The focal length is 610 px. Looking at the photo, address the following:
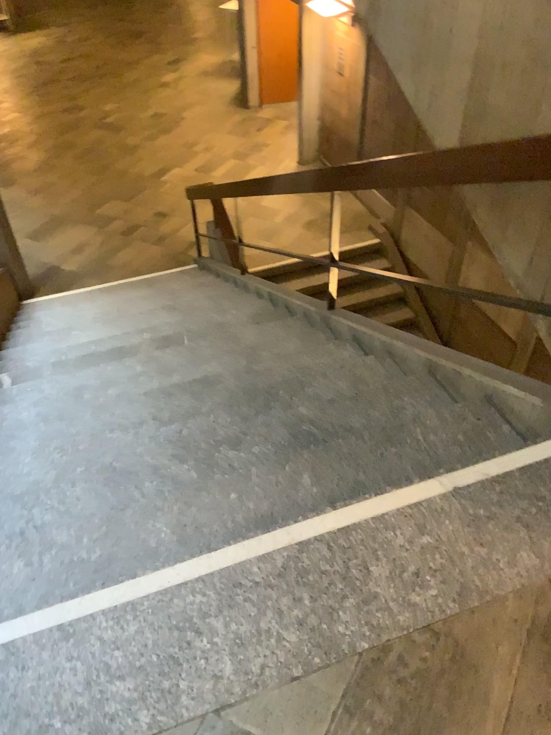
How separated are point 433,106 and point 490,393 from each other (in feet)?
3.60

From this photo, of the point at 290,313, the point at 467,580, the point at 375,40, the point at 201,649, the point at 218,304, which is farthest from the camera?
the point at 218,304

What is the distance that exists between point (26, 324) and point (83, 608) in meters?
3.91

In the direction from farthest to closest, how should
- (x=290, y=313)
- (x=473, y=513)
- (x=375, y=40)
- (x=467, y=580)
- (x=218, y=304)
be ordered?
1. (x=218, y=304)
2. (x=290, y=313)
3. (x=375, y=40)
4. (x=473, y=513)
5. (x=467, y=580)

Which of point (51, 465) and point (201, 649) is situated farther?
point (51, 465)

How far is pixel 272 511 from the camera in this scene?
1732 mm

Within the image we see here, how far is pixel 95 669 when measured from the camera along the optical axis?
1.30 metres

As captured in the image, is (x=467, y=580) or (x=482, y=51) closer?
(x=467, y=580)

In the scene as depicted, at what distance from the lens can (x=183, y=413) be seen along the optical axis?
8.24ft

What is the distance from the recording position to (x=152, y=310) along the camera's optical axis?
4.70 m

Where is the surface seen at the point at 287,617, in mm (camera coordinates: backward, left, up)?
(-1368, -29, -580)

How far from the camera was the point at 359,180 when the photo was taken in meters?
2.46

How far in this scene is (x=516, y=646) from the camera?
1307mm

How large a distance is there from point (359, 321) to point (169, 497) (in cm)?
146

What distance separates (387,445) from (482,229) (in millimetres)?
860

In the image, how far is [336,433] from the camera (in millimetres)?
2105

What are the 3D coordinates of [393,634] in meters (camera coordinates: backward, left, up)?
(-1.33, -0.26, -0.60)

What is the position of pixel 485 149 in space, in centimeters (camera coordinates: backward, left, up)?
(-180, -63, 62)

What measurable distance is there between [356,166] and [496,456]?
1.36 m

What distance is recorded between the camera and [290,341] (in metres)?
3.20

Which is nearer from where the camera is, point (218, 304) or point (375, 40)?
point (375, 40)

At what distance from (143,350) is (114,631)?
2.37 metres

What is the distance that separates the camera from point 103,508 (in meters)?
1.89
